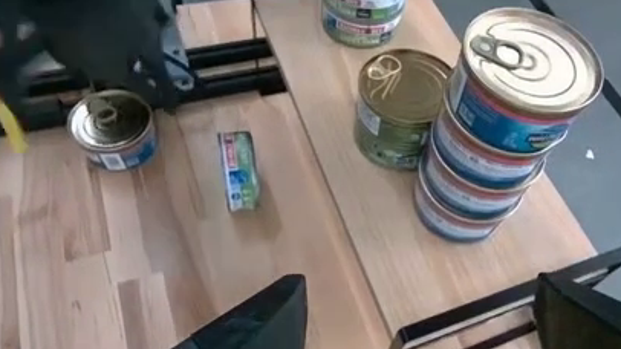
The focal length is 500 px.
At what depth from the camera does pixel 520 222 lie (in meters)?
0.41

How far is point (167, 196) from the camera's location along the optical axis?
0.59 m

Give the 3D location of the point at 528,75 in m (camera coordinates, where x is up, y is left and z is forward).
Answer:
(0.058, -0.128, 0.281)

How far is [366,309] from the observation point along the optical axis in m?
0.51

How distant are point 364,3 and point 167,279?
0.34m

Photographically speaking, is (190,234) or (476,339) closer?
(476,339)

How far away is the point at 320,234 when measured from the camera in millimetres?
562

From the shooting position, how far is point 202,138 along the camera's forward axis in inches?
25.02

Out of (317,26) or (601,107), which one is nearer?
(317,26)

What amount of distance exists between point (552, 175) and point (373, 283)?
1564mm

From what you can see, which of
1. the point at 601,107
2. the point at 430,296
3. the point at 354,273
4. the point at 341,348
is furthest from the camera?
the point at 601,107

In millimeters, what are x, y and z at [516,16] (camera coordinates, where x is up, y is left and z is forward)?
(101, -131, 306)

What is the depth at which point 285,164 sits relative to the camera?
2.024ft

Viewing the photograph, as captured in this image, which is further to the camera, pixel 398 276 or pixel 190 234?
pixel 190 234

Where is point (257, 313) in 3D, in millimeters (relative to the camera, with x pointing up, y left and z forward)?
(-24, 9, 85)

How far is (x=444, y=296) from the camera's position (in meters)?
0.37

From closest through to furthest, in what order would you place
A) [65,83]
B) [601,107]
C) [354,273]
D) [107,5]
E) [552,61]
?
[552,61], [107,5], [354,273], [65,83], [601,107]

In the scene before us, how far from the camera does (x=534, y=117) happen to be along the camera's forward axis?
0.889 ft

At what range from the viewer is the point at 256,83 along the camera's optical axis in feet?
2.24

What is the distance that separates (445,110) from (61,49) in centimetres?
24.2

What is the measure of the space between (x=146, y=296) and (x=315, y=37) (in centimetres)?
31.5

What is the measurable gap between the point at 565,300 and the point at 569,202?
177.9 centimetres

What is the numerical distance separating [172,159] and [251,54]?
188 mm
